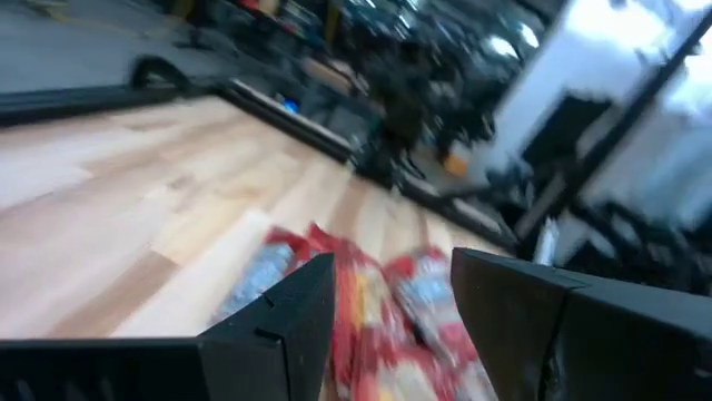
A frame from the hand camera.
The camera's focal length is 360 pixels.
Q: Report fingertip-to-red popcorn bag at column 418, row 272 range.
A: approx. 15.1 in
